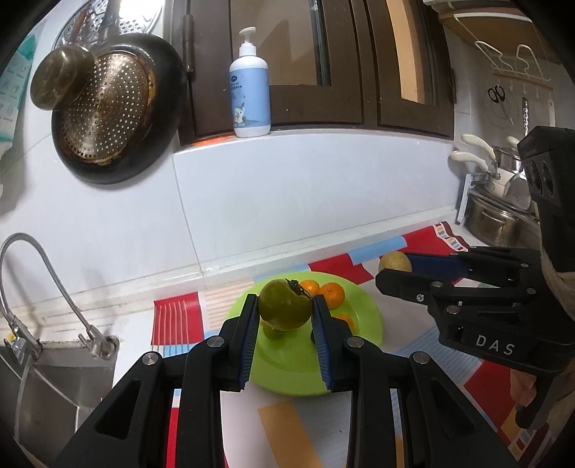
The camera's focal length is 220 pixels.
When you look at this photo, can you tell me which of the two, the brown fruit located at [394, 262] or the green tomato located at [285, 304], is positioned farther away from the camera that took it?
The brown fruit.
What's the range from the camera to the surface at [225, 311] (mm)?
About 331 millimeters.
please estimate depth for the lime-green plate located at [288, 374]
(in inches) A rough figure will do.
About 9 inches.
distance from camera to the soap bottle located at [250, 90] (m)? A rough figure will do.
About 0.26 meters.
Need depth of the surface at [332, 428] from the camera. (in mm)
About 169 millimeters.
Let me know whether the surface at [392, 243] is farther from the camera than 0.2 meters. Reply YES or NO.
YES.
